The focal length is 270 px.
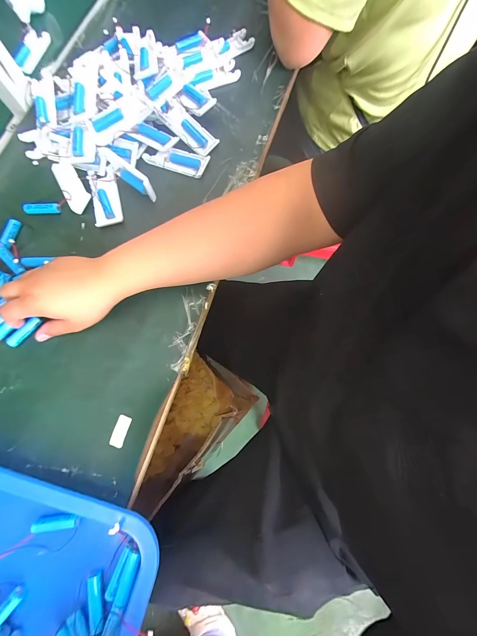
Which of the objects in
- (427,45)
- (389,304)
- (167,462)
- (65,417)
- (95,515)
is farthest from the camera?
(167,462)

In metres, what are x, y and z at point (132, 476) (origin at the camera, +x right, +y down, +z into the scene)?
(-0.125, 0.187, 0.318)

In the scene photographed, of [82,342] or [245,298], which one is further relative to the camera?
[245,298]

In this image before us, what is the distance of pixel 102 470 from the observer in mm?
325

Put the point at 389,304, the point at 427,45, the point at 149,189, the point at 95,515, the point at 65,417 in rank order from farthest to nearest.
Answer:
the point at 427,45
the point at 149,189
the point at 65,417
the point at 95,515
the point at 389,304

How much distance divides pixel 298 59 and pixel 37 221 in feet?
1.662

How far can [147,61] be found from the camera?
1.544 ft

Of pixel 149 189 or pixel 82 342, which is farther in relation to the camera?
pixel 149 189

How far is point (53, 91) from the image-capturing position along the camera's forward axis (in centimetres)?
44.8

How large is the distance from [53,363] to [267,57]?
633mm

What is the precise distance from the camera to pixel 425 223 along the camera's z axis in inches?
9.10

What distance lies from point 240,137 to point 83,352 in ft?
1.377

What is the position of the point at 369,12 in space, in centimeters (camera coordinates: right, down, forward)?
(20.8, -48.6, 42.7)

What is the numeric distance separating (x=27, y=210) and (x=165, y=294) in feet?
0.866

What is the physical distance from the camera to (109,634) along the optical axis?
0.268 metres

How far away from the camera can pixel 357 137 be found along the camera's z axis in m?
0.308

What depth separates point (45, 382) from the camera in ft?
1.163

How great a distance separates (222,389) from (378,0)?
0.696 m

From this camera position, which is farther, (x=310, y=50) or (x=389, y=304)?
(x=310, y=50)

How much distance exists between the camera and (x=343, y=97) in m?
0.570

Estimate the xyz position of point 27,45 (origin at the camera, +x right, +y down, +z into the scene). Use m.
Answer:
(-0.415, -0.537, 0.528)

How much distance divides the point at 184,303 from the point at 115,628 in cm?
35.1

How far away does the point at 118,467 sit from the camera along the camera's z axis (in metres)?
0.324
